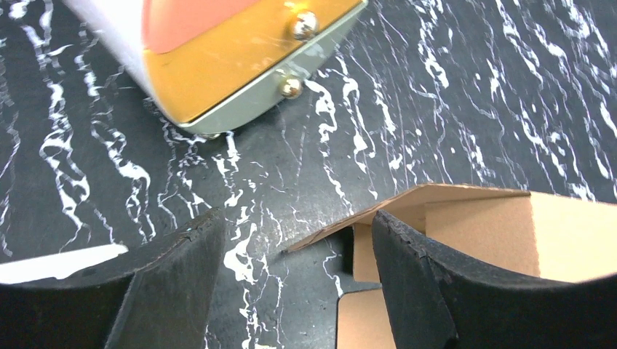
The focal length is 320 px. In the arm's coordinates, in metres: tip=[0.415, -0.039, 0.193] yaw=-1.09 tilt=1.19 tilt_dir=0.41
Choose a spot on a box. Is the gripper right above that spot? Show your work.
Box: at (543, 234)
Where the gripper would land: (267, 247)
Error right in the picture: about 0.134 m
Error up in the picture: about -0.007 m (measured in the arm's xy plane; from this camera angle, the point appears above the landing spot)
Picture right, in the arm's axes = (cos(yaw), sin(yaw)) = (cos(-1.09), sin(-1.09)) = (0.462, -0.887)
Picture up, in the arm's axes = (-sin(yaw), cos(yaw)) = (0.887, 0.462)
Move = error right * picture right + error up * picture up = 0.134 * (0.462, -0.887) + (-0.007) * (0.887, 0.462) = (0.056, -0.122) m
Target = tip + move = (0.415, -0.039) + (0.056, -0.122) = (0.471, -0.161) m
Length of the move = sqrt(0.056^2 + (-0.122)^2) = 0.134 m
Lined up (within 0.02 m)? 0.134 >= 0.02, so no
